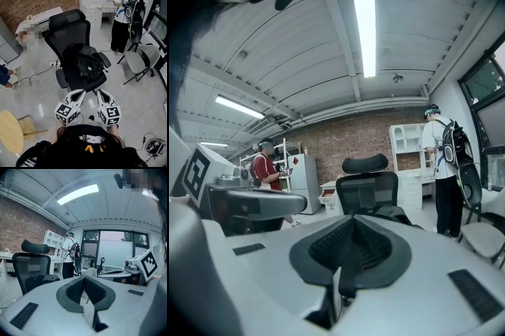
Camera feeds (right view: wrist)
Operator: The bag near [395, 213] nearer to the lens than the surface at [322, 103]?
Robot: yes
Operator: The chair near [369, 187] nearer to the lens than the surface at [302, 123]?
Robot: yes
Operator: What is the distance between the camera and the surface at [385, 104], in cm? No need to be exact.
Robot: 187cm
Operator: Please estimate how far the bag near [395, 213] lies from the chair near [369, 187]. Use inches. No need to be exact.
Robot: 13in
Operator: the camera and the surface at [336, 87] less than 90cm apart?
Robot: no
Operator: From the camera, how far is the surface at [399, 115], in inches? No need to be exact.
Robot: 79in
